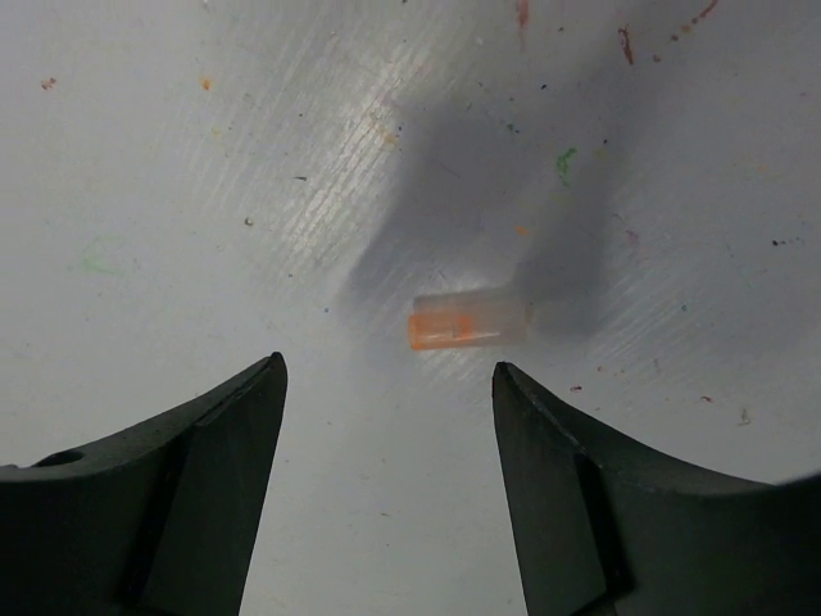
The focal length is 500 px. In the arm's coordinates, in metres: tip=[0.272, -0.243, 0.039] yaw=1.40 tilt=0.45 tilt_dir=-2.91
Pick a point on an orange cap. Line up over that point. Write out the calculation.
Orange cap: at (468, 322)
Spot straight below the gripper: (409, 322)
Offset right in the image: about 0.020 m
Offset up in the image: about 0.002 m
Image right, in the arm's axes = (cos(yaw), sin(yaw)) = (cos(1.40), sin(1.40)) = (0.170, 0.985)
Image up, in the arm's axes = (-sin(yaw), cos(yaw)) = (-0.985, 0.170)
Move = offset right * image right + offset up * image up = 0.020 * (0.170, 0.985) + 0.002 * (-0.985, 0.170) = (0.001, 0.020) m
Target = tip + move = (0.272, -0.243) + (0.001, 0.020) = (0.273, -0.223) m
Distance to move = sqrt(0.001^2 + 0.020^2) = 0.02002 m
Lined up already (within 0.02 m)? 0.02002 >= 0.02, so no
